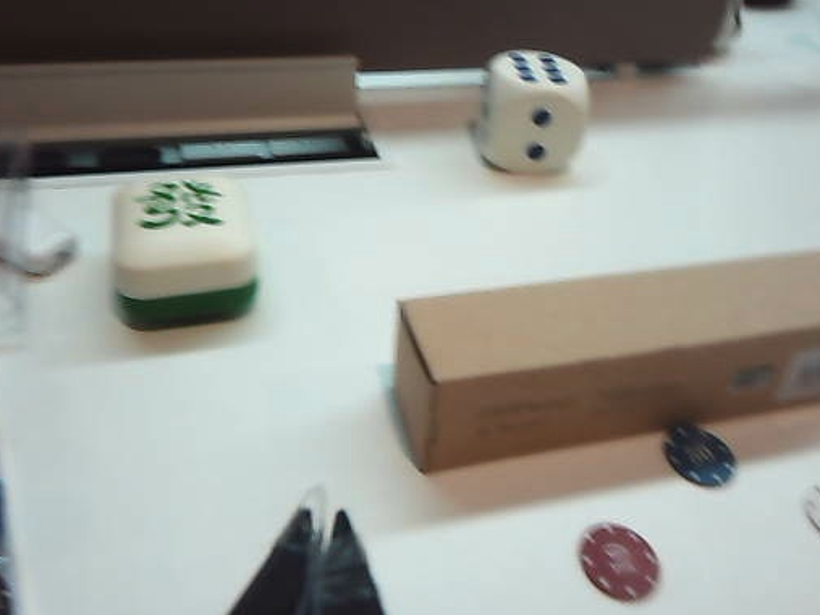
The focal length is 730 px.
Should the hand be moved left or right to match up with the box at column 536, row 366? right
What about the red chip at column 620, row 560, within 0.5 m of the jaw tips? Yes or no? yes
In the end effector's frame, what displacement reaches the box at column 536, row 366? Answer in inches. right 3.2 in / down 6.0 in / forward 9.1 in
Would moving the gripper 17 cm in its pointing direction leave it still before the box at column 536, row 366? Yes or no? yes
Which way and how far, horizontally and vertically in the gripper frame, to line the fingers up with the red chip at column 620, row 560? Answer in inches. right 4.7 in / down 9.0 in
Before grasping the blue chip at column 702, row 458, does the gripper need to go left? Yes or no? no
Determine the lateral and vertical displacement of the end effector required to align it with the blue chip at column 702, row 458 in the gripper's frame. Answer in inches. right 7.1 in / down 8.9 in
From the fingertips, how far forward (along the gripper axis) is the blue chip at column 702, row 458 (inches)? 9.5 in
